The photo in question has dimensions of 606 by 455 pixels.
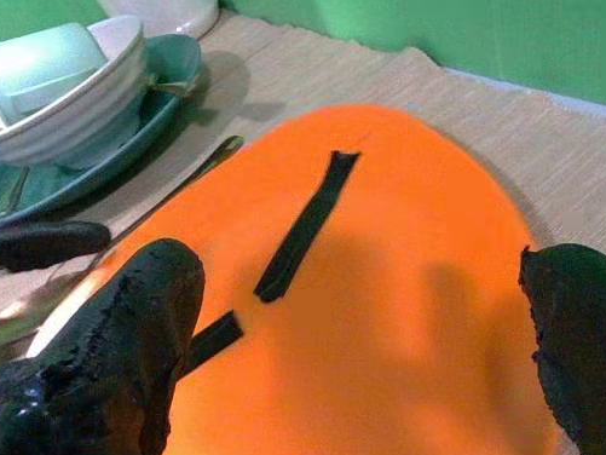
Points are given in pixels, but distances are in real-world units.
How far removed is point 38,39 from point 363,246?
0.930ft

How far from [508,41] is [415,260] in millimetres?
124

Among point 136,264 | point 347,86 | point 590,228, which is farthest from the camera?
point 347,86

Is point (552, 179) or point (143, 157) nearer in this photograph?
point (552, 179)

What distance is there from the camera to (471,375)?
158 mm

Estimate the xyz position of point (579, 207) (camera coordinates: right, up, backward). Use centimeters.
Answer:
(10.8, 0.8, -18.5)

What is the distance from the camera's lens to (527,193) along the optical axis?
20.0 cm

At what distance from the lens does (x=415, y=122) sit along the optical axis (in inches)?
9.62

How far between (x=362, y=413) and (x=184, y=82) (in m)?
0.260

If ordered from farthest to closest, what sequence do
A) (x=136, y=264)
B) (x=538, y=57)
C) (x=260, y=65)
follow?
(x=260, y=65) → (x=538, y=57) → (x=136, y=264)

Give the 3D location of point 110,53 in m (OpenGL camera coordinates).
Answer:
(-0.146, 0.132, -0.378)

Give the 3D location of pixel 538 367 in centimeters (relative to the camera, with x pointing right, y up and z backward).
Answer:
(4.6, -2.7, -9.2)

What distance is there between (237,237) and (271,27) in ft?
0.853

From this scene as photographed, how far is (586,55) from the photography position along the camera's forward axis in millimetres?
203

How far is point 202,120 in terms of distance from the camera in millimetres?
370

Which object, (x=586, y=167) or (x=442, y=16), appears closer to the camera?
(x=586, y=167)

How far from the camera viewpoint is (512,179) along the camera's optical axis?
209 millimetres

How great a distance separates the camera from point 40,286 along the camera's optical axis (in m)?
0.306

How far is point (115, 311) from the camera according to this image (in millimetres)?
73

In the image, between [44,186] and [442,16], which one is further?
[44,186]

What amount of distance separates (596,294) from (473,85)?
0.212m

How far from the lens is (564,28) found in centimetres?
20.3

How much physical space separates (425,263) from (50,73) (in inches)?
11.16
